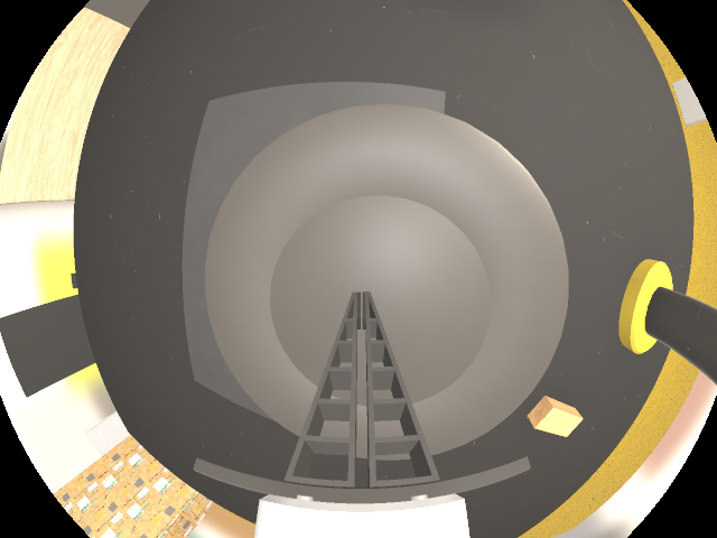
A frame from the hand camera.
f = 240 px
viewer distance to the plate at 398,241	5.5 inches
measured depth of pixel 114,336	10.1 inches
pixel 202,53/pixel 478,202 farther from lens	Pixel 202,53
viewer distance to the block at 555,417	4.8 inches
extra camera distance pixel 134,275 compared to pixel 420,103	3.2 inches
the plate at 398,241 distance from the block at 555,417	7.9 inches
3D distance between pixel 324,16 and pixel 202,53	6.1 inches
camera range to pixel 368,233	5.6 inches
